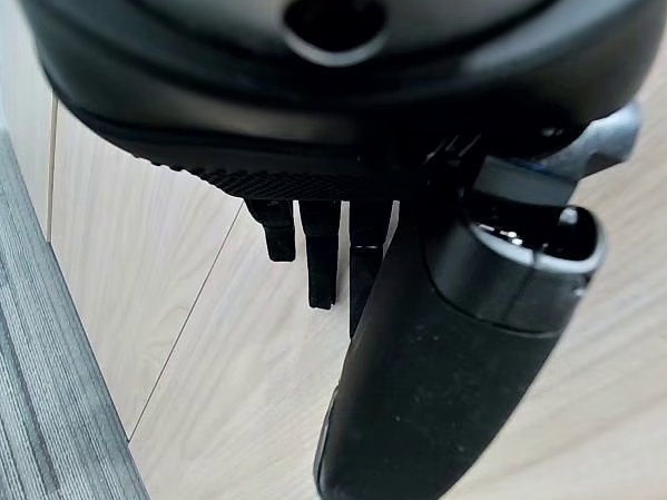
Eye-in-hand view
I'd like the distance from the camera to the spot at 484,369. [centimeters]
6.1 cm
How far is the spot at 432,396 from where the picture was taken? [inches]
2.7 in
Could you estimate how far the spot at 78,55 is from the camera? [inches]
1.9 in
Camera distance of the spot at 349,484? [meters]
0.088 m
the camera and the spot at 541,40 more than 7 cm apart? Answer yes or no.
no
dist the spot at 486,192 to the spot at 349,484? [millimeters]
81 mm
